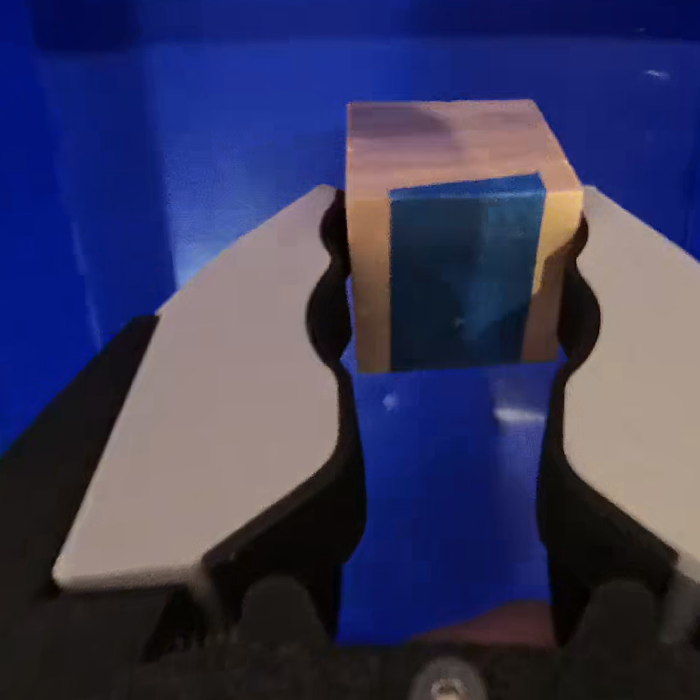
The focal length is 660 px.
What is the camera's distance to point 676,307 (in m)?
0.088

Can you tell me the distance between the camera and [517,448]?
231mm

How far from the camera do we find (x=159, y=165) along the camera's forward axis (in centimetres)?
19.5

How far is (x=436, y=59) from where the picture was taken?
6.74 inches

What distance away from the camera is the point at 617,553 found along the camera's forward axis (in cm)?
6.8

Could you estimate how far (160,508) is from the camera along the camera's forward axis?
7.4 cm

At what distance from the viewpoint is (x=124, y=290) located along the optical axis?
8.48 inches

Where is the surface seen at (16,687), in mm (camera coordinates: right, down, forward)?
(-26, 26, 63)

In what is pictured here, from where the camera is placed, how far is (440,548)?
255 millimetres

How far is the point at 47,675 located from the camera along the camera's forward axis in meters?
0.064
